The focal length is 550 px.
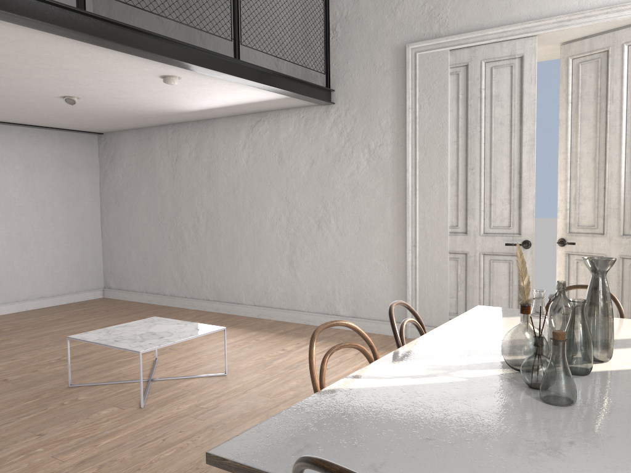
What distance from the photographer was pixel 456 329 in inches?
101

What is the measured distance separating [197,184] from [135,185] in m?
1.24

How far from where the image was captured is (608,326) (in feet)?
6.54

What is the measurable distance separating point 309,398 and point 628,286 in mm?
3989

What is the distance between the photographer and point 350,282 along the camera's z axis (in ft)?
19.5

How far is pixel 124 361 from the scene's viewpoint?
4.85 m

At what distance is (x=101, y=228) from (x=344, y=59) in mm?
4664

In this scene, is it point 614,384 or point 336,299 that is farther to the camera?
point 336,299

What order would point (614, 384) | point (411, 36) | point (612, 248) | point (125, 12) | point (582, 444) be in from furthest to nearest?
1. point (125, 12)
2. point (411, 36)
3. point (612, 248)
4. point (614, 384)
5. point (582, 444)

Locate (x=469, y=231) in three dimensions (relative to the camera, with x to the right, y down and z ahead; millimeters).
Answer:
(1468, -95, 5198)

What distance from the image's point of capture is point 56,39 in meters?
3.54

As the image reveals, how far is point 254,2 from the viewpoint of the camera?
6407 millimetres

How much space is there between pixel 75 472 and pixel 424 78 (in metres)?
4.39

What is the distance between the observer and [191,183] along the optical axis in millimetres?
7159

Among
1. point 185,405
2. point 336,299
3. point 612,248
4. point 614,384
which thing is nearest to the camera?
point 614,384

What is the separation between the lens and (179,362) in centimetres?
481

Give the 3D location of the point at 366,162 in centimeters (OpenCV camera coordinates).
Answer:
(54, -82, 573)

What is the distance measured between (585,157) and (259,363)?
11.2 ft

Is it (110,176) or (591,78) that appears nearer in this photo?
(591,78)

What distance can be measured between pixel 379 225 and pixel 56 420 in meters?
3.46

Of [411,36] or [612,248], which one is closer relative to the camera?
[612,248]

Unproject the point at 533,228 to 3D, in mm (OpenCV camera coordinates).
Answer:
(1947, -116, 4883)

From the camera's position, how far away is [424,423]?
148cm
